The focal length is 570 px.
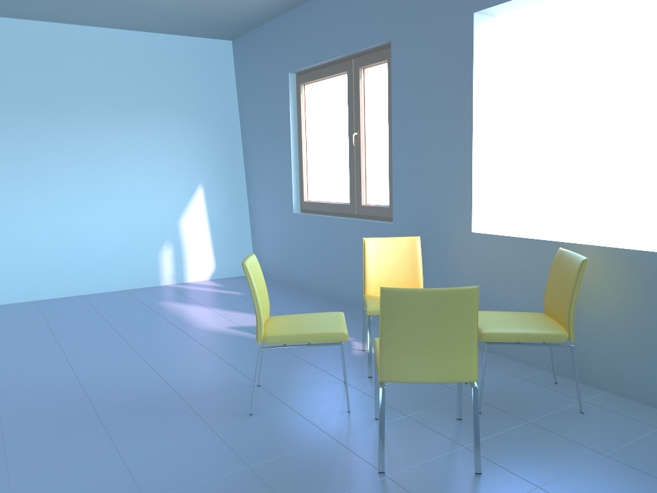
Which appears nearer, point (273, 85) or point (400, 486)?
point (400, 486)

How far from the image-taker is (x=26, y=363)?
3.43 metres

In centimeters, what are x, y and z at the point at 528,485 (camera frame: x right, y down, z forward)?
(70, 84, 199)

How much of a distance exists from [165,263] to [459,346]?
420 centimetres

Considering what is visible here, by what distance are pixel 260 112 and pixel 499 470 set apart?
14.4 ft

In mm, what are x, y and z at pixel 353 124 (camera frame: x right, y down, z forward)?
(194, -952, 4457)

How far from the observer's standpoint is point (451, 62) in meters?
3.44

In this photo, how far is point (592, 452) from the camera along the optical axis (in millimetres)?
2202

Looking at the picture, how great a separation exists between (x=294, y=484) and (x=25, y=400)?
1624 millimetres

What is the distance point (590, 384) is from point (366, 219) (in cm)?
211

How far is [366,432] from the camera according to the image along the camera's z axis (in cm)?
242

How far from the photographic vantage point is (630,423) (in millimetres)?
2439

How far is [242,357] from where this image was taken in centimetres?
343

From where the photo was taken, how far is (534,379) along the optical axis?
2969 mm

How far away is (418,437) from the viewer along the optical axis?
2363 millimetres

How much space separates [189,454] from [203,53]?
4696 millimetres

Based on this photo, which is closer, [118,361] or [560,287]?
[560,287]

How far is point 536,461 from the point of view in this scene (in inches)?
84.6

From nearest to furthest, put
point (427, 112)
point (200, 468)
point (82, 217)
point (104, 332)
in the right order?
point (200, 468), point (427, 112), point (104, 332), point (82, 217)

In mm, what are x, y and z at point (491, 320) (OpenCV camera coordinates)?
(781, 351, 2720)

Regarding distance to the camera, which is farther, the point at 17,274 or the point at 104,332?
the point at 17,274

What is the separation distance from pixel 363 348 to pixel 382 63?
2.08 m

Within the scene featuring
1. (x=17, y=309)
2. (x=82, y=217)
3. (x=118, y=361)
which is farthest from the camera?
(x=82, y=217)
